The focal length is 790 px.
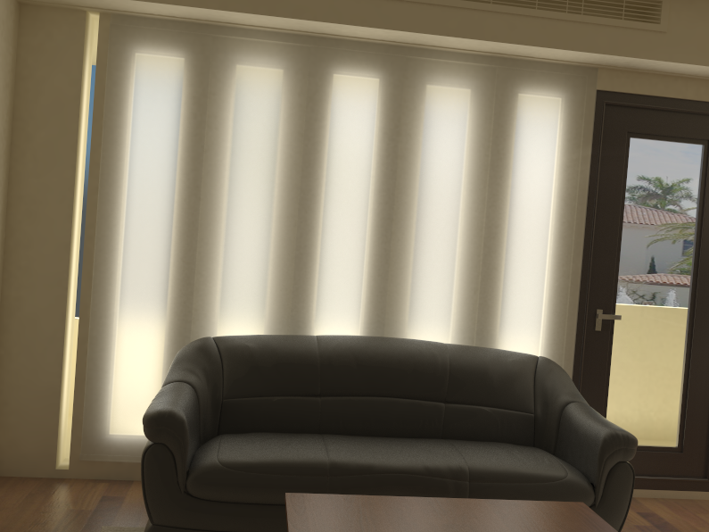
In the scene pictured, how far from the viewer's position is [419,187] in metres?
4.61

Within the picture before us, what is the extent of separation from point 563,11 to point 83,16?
2.72 meters

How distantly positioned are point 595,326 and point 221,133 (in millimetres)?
2510

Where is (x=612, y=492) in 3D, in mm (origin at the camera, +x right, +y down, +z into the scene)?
(1223, 1073, 3735)

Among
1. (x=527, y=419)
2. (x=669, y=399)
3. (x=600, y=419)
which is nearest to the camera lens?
(x=600, y=419)

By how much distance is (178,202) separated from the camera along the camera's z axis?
4.46m

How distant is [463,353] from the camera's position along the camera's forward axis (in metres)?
4.35

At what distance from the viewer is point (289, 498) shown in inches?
116

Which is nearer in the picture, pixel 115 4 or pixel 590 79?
pixel 115 4

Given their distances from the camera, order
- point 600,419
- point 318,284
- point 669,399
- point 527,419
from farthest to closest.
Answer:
point 669,399, point 318,284, point 527,419, point 600,419

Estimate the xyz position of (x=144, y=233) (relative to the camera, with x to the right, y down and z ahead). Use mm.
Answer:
(-1175, -182, 4442)

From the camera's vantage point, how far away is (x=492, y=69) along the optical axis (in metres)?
4.63

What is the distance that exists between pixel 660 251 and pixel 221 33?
2.94 metres

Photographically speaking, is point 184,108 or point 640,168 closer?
point 184,108

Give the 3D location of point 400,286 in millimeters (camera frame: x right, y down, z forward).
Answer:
(271, 117, 4620)

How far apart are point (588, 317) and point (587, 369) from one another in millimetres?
317

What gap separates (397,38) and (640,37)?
54.3 inches

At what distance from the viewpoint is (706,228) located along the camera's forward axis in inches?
192

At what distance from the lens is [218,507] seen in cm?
353

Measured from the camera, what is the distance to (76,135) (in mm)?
4395

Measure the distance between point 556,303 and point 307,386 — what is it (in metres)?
1.63

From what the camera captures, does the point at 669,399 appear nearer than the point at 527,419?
No

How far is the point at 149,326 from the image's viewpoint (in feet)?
14.7
